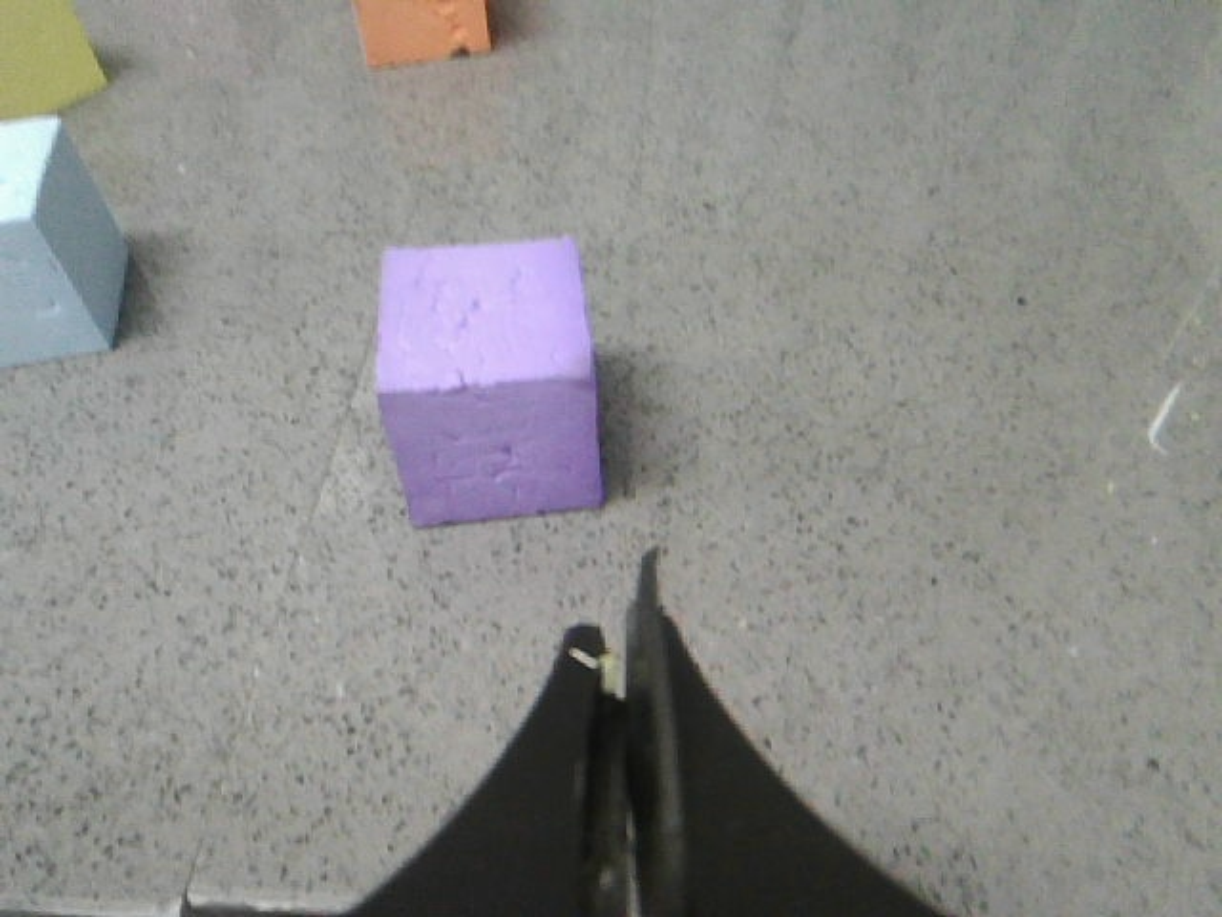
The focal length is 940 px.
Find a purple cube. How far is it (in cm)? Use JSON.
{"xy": [485, 354], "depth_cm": 25.4}
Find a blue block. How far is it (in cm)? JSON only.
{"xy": [62, 239], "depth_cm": 32.1}
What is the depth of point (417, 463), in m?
0.266
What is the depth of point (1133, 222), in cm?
38.0
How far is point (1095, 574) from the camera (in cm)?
27.2
